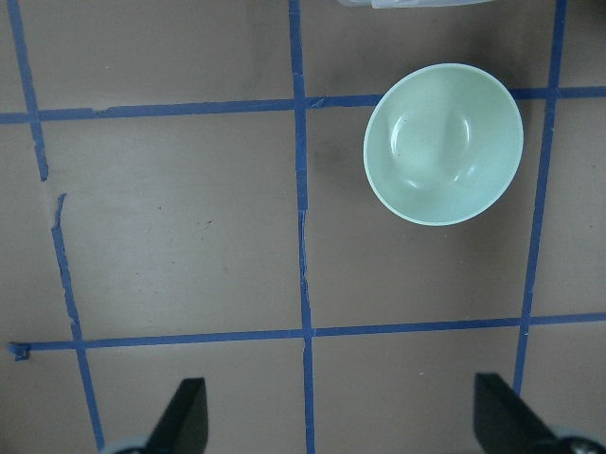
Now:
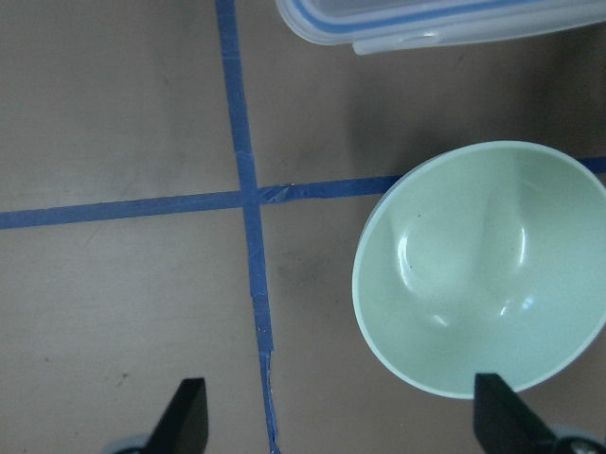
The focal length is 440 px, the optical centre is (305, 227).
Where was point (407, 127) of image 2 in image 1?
[400, 62]
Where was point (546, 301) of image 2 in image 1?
[481, 173]
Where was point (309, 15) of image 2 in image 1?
out of view
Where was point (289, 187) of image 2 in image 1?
[324, 98]
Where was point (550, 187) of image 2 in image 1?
[483, 98]
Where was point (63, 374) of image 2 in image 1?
[169, 219]
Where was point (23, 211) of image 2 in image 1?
[156, 105]
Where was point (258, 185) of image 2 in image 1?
[306, 96]
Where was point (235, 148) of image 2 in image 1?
[292, 70]
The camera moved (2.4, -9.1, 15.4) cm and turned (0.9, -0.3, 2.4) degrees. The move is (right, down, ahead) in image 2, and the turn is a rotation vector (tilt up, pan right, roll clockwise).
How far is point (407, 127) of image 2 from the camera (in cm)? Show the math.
Same point in image 1: (400, 62)
Lens distortion: small
Without the rotation = (400, 62) rotated by (-0.9, 0.3, -2.4) degrees = (395, 66)
Parallax in y = 66 - 127 = -61 px
Pixels from centre = 66 - 227 = -161 px
Depth = (focal length * move down - pixels from centre * move ahead) / parallax = (440 * (-9.1) - (-161) * 15.4) / (-61) = (-4004 - (-2479.4)) / (-61) = -1524.6 / (-61) = 25.0 cm
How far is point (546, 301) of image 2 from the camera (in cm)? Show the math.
Same point in image 1: (481, 173)
Lens distortion: small
Without the rotation = (481, 173) rotated by (-0.9, 0.3, -2.4) degrees = (481, 173)
Parallax in y = 173 - 301 = -128 px
Pixels from centre = 173 - 227 = -54 px
Depth = (focal length * move down - pixels from centre * move ahead) / parallax = (440 * (-9.1) - (-54) * 15.4) / (-128) = (-4004 - (-831.6)) / (-128) = -3172.4 / (-128) = 24.8 cm
